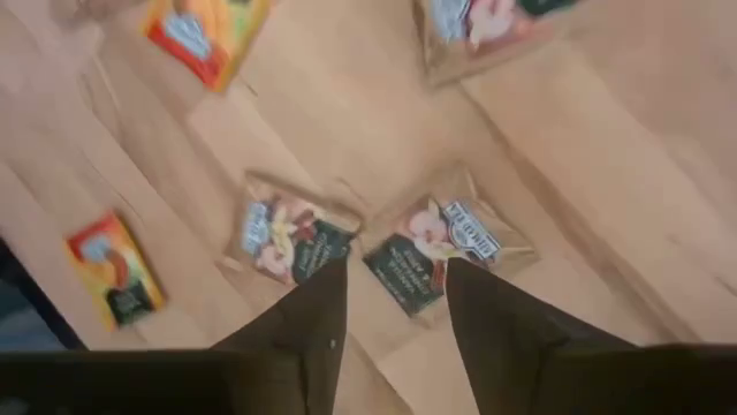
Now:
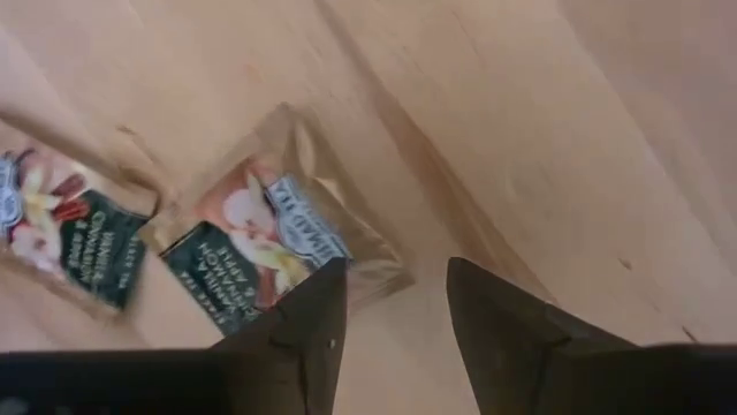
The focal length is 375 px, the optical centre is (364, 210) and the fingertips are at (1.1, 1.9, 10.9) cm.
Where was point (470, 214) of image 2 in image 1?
[572, 216]
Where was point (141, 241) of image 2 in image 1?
[349, 249]
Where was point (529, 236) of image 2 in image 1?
[609, 227]
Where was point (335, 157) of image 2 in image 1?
[482, 188]
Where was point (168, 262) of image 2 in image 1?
[367, 262]
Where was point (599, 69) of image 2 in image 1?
[648, 129]
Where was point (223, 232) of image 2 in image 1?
[409, 239]
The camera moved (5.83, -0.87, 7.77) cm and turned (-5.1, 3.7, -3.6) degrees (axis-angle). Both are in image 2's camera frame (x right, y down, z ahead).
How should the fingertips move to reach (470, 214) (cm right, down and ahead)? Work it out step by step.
Match in image 1: (572, 216)
Lens distortion: small
Corrected for the turn = (572, 216) rotated by (5.1, -3.7, 3.6) degrees = (542, 195)
Parallax in x = 542 - 470 = 72 px
Pixels from centre = 542 - 364 = 178 px
Depth = (focal length * move right - pixels from centre * move ahead) / parallax = (375 * 5.83 - 178 * 7.77) / 72 = (2186.25 - 1383.06) / 72 = 803.19 / 72 = 11.2 cm
Right of the camera = (x - centre x) * depth / focal length = (470 - 364) * 11.2 / 375 = 3.2 cm
Down from the camera = (y - centre y) * depth / focal length = (214 - 210) * 11.2 / 375 = 0.1 cm
Offset = (right, down, depth) - fingertips = (3.2, 0.1, 11.2) - (1.1, 1.9, 10.9) = (2.1, -1.8, 0.3) cm
If I closed now, would that point be between the fingertips? maybe
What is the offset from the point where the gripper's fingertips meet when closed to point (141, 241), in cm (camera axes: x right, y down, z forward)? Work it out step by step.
Match in image 1: (349, 249)
Lens distortion: small
Corrected for the turn = (349, 249) rotated by (5.1, -3.7, 3.6) degrees = (323, 214)
Parallax in x = 323 - 141 = 182 px
Pixels from centre = 323 - 364 = -41 px
Depth = (focal length * move right - pixels from centre * move ahead) / parallax = (375 * 5.83 - (-41) * 7.77) / 182 = (2186.25 - (-318.57)) / 182 = 2504.82 / 182 = 13.8 cm
Right of the camera = (x - centre x) * depth / focal length = (141 - 364) * 13.8 / 375 = -8.2 cm
Down from the camera = (y - centre y) * depth / focal length = (241 - 210) * 13.8 / 375 = 1.1 cm
Offset = (right, down, depth) - fingertips = (-8.2, 1.1, 13.8) - (1.1, 1.9, 10.9) = (-9.3, -0.8, 2.9) cm
If I closed now, would that point be between the fingertips? no
